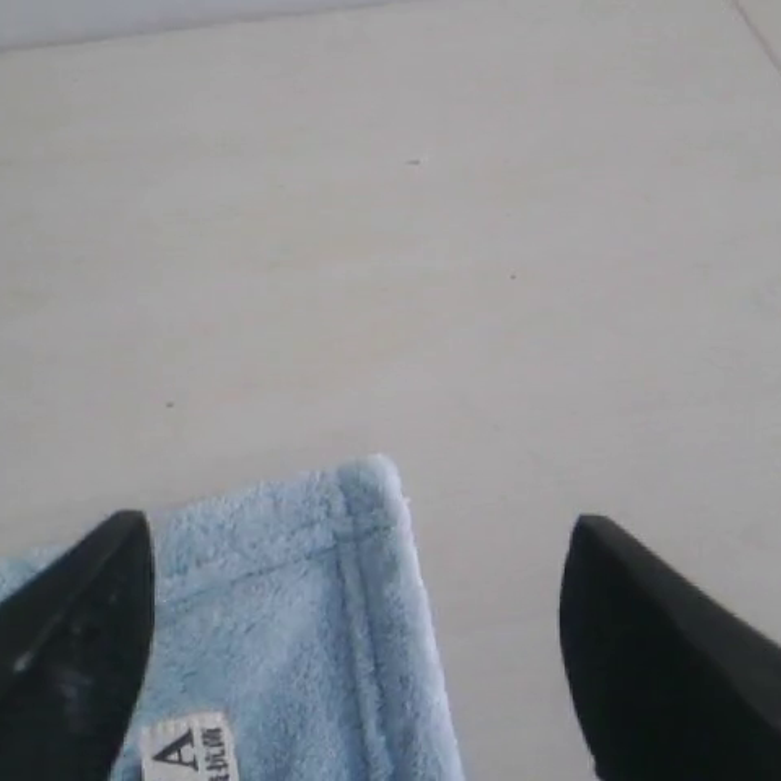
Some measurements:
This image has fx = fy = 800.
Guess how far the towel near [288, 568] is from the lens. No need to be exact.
8 inches.

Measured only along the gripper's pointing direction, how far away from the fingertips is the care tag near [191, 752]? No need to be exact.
2 inches.

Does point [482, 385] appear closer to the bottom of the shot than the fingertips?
No.

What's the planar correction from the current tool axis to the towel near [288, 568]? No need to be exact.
Left: 1 inch and down: 2 inches.

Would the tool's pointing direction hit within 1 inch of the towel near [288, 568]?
No.

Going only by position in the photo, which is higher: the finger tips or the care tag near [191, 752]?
In the photo, the finger tips appear higher than the care tag near [191, 752].

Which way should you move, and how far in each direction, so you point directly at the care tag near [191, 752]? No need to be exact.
Left: 2 inches and down: 3 inches.

